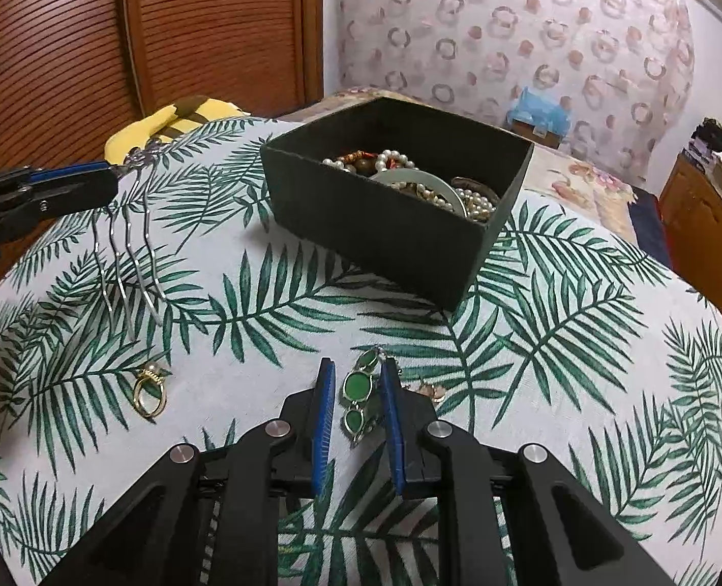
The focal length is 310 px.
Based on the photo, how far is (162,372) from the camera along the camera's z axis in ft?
0.42

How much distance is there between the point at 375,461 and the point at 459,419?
3.9 centimetres

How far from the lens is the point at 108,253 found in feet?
0.60

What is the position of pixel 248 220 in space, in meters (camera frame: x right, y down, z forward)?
(-0.077, -0.050, 0.202)

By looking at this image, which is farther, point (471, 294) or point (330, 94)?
point (330, 94)

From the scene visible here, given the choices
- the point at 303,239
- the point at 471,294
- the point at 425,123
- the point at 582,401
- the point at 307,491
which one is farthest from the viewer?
the point at 425,123

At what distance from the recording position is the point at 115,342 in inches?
5.39

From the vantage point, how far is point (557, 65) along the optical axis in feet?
3.88

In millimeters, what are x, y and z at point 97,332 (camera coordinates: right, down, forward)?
(-161, 24, 140)

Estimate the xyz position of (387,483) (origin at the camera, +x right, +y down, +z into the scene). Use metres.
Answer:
(0.010, 0.072, 0.103)

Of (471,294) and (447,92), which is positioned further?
(447,92)

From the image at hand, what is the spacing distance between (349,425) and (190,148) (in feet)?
1.12

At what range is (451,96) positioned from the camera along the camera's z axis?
1.67m

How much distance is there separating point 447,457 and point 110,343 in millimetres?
180

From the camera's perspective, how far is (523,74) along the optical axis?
1.34 meters

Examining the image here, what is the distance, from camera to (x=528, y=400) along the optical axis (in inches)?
4.84

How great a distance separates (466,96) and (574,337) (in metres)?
2.02

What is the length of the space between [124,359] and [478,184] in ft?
0.85

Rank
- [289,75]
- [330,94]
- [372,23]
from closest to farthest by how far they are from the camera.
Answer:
1. [289,75]
2. [372,23]
3. [330,94]

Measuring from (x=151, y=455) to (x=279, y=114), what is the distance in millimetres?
1277

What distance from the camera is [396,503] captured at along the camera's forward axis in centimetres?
9.8

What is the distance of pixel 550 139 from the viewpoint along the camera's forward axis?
1.37 m

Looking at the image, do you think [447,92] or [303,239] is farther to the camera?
[447,92]
